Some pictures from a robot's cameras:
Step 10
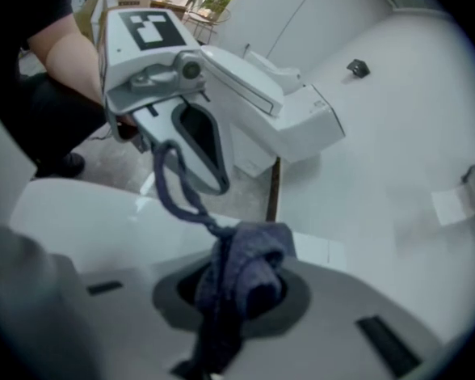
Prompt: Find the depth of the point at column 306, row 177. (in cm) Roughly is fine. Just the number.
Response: 72

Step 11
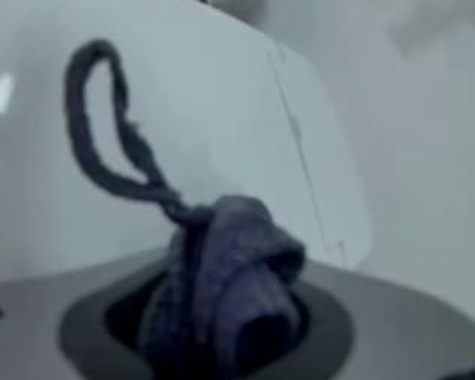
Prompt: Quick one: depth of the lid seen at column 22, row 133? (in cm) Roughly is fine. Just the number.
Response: 10

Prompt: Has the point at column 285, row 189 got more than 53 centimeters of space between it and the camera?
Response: no

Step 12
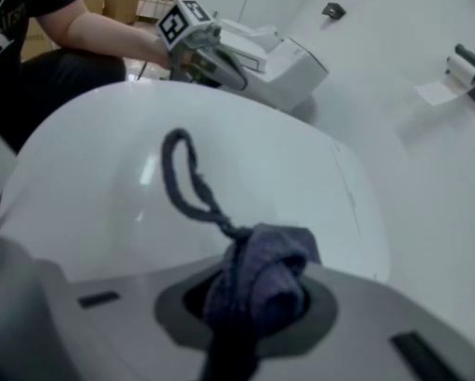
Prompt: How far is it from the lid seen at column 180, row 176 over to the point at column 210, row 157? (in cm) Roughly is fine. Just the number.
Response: 4

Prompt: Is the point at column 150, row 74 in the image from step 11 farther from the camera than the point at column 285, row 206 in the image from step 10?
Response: no

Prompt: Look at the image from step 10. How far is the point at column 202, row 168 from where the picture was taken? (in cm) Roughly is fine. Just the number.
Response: 10

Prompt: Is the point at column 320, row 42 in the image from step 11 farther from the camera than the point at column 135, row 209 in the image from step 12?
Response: yes

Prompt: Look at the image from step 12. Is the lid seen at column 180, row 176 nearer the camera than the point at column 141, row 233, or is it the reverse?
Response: point at column 141, row 233

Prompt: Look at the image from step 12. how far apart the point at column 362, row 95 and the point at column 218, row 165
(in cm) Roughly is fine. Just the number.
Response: 82

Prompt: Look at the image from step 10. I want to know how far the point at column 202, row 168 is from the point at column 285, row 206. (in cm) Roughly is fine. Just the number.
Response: 76

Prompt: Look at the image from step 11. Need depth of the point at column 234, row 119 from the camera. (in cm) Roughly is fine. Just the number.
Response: 23

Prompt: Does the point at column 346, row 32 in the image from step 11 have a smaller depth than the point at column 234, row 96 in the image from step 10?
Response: no

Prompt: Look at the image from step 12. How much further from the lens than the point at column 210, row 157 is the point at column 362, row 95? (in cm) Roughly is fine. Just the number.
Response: 31

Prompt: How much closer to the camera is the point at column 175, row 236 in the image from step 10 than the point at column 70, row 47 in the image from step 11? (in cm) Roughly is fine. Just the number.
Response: 3

